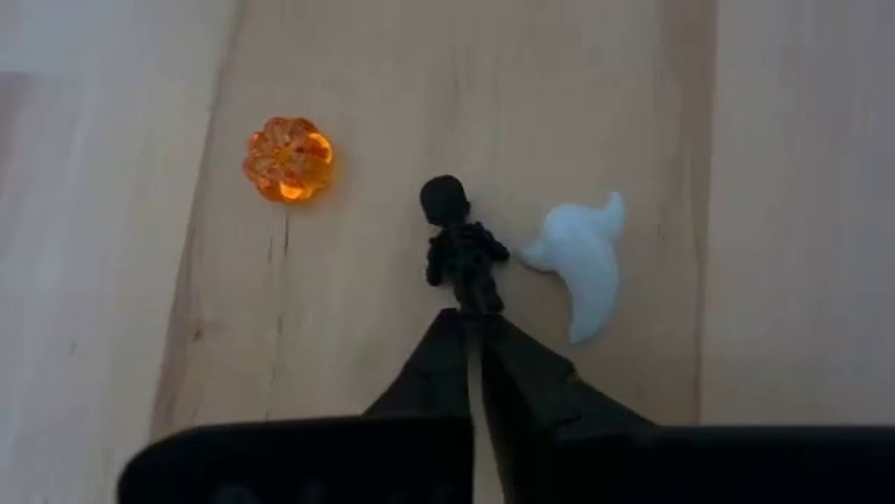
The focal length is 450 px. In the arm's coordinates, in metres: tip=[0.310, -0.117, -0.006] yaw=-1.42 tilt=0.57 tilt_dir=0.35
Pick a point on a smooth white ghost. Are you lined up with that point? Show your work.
Smooth white ghost: at (581, 262)
Going straight down, the gripper lands at: (492, 335)
Offset right in the picture ≈ 0.022 m
Offset up in the picture ≈ 0.017 m
Picture right, in the arm's axes = (cos(yaw), sin(yaw)) = (cos(-1.42), sin(-1.42)) = (0.150, -0.989)
Picture up, in the arm's axes = (-sin(yaw), cos(yaw)) = (0.989, 0.150)
Move = offset right × picture right + offset up × picture up = 0.022 × (0.150, -0.989) + 0.017 × (0.989, 0.150) = (0.020, -0.019) m
Goal = tip + move = (0.310, -0.117) + (0.020, -0.019) = (0.330, -0.136) m
Distance to move = √(0.020² + (-0.019)²) = 0.028 m
Lined up (within 0.02 m)? 0.028 ≥ 0.02, so no
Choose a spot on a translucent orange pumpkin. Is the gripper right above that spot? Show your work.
Translucent orange pumpkin: at (290, 157)
Going straight down, the gripper lands at: (492, 335)
Offset right in the picture ≈ -0.051 m
Offset up in the picture ≈ 0.046 m
Picture right, in the arm's axes = (cos(yaw), sin(yaw)) = (cos(-1.42), sin(-1.42)) = (0.150, -0.989)
Picture up, in the arm's axes = (-sin(yaw), cos(yaw)) = (0.989, 0.150)
Move = offset right × picture right + offset up × picture up = -0.051 × (0.150, -0.989) + 0.046 × (0.989, 0.150) = (0.038, 0.057) m
Goal = tip + move = (0.310, -0.117) + (0.038, 0.057) = (0.348, -0.060) m
Distance to move = √(0.038² + 0.057²) = 0.069 m
Lined up (within 0.02 m)? 0.069 ≥ 0.02, so no
